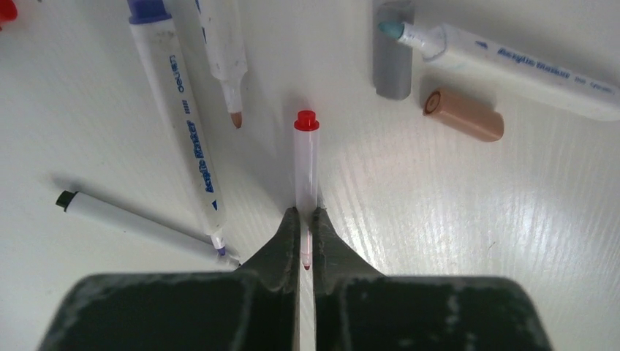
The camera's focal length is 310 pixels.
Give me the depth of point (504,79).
It's about 104 mm away.
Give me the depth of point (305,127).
It's about 119 mm away.
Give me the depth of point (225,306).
It's about 32 mm away.
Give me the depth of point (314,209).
It's about 138 mm away.
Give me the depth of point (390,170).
It's about 138 mm away.
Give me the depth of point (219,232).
It's about 149 mm away.
